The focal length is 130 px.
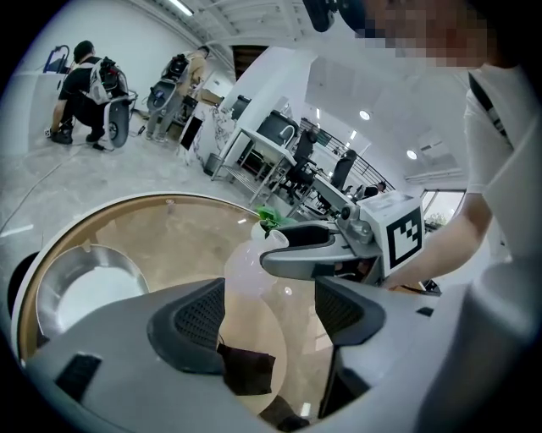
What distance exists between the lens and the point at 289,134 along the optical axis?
4.772 feet

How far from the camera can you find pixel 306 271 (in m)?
0.13

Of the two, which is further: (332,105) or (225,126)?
(332,105)

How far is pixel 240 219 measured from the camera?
343 mm

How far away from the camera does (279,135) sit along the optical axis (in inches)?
54.17

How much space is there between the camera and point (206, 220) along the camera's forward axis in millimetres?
280

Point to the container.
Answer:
(250, 270)

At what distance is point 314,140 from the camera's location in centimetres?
195.0

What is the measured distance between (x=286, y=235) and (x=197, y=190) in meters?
1.26

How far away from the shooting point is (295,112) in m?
3.42

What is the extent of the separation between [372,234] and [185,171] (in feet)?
5.67

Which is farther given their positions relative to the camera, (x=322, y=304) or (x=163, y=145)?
(x=163, y=145)

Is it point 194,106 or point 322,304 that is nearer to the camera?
point 322,304

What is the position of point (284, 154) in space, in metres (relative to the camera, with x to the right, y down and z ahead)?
(0.121, -0.618, 1.195)

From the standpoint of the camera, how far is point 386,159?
17.501ft

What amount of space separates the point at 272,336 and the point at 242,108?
2733 millimetres

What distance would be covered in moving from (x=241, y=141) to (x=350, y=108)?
247.18 inches

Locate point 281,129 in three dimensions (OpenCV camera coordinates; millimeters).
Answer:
(147, -1319, 1730)
